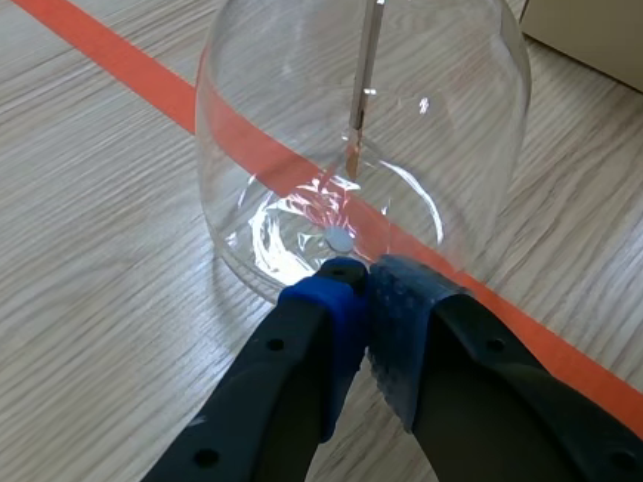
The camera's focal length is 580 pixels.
At what distance from the camera does the point at column 605, row 481 appear in centimeters? Roughly is fine. Say it as you would aloud.
Answer:
Six centimetres
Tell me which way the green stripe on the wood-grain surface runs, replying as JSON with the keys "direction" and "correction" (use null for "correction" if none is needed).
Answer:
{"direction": "diagonally from upper left to lower right", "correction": "the stripe is orange-red, not green"}
Distance from camera to the spot at column 379, row 11: does it exceed 20 centimetres? (yes/no)
Answer:
No
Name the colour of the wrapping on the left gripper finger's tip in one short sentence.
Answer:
The wrapping on the left fingertip is blue.
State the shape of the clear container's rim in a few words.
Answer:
Round, like a circle
Find the distance between the point at column 327, row 169 and the camera. Use centimeters. Roughly is fine. Say it as you would aloud.
Answer:
Fourteen centimetres
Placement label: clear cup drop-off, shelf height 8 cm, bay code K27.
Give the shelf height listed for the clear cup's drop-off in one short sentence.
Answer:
The listed shelf height is 8 cm.
Relative to the camera, is the point at column 22, row 216 nearer than the point at column 220, row 457? (yes/no)
Answer:
No
